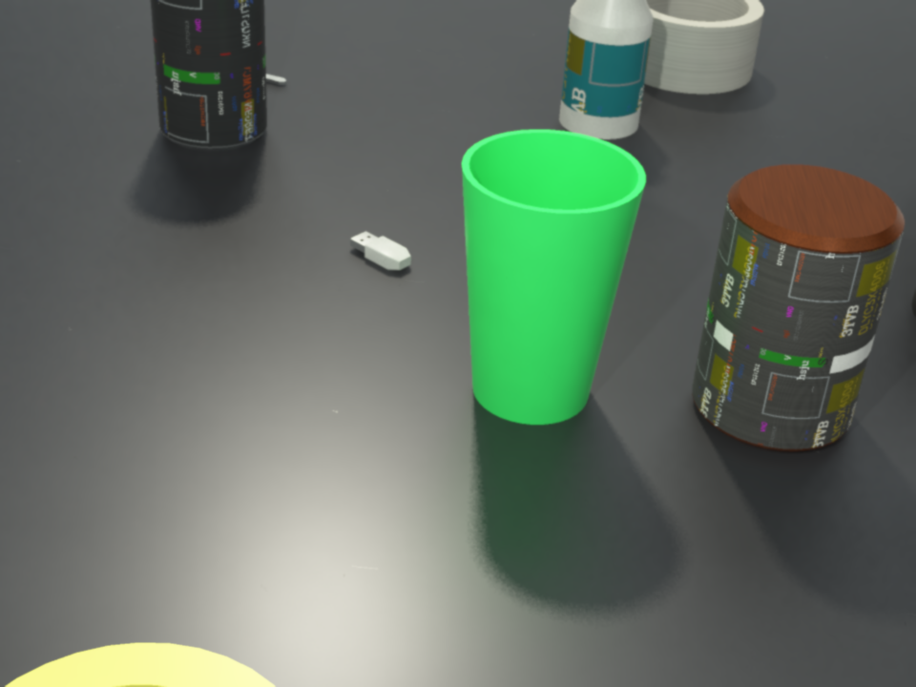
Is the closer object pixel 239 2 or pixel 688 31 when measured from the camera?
pixel 239 2

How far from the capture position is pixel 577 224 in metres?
0.550

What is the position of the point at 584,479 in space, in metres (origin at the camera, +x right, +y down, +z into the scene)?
(0.054, 0.059, 0.589)

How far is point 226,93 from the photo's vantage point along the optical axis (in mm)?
806

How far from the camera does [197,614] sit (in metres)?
0.510

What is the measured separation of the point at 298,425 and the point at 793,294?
0.222m

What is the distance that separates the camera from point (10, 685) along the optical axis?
1.363ft

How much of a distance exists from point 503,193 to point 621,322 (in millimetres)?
117

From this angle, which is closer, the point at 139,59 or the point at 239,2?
the point at 239,2

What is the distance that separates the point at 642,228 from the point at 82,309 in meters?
0.312

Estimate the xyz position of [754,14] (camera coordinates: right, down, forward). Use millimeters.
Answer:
(204, -226, 942)

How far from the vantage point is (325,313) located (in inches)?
27.01

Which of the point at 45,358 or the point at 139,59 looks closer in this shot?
the point at 45,358

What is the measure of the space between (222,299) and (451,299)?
0.116m

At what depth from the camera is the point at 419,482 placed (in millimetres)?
581

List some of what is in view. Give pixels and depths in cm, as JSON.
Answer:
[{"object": "plug", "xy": [382, 251], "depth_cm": 72.3}, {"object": "can", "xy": [794, 305], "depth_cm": 56.7}]

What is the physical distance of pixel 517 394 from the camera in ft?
1.999

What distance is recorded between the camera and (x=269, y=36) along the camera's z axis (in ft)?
3.235
